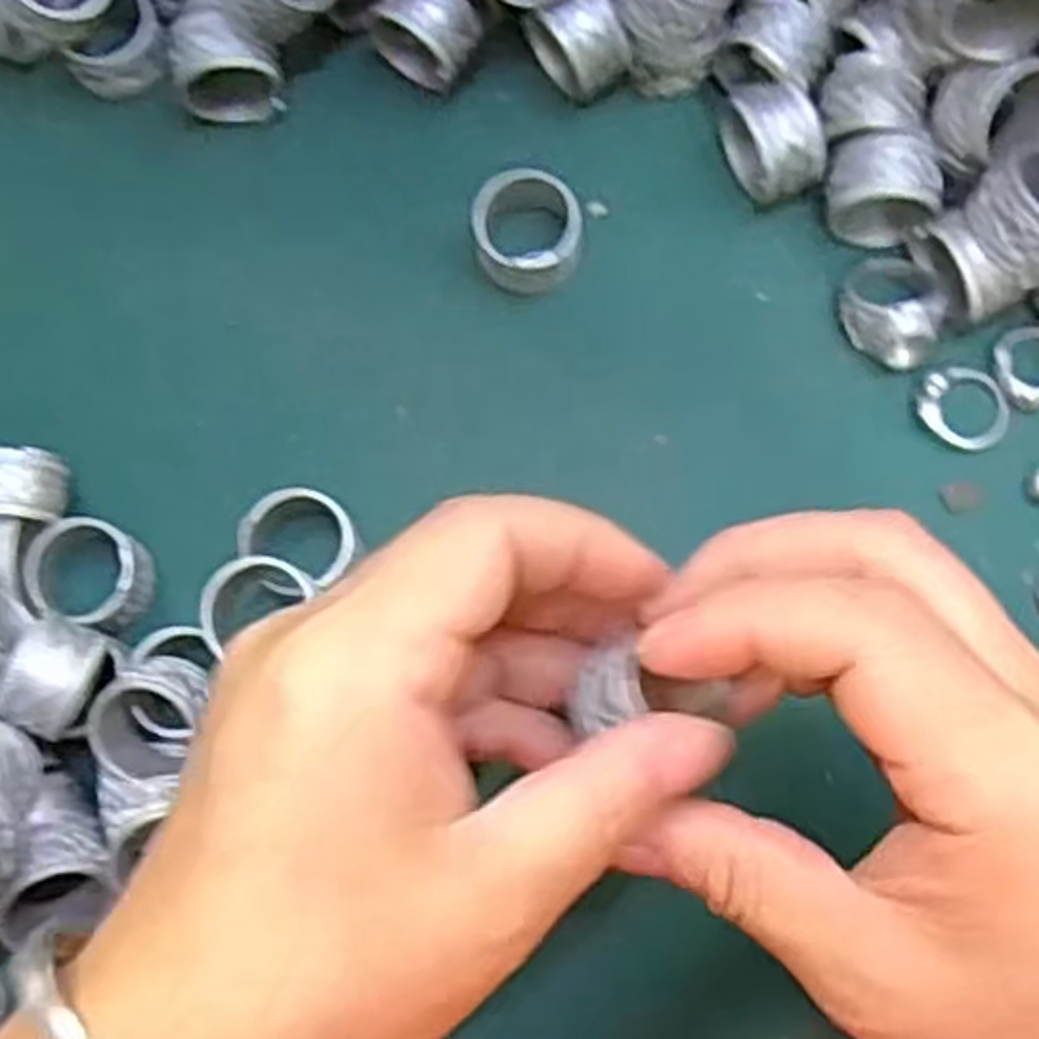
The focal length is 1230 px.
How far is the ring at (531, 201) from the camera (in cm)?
32.5
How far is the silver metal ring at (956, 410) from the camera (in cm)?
31.5
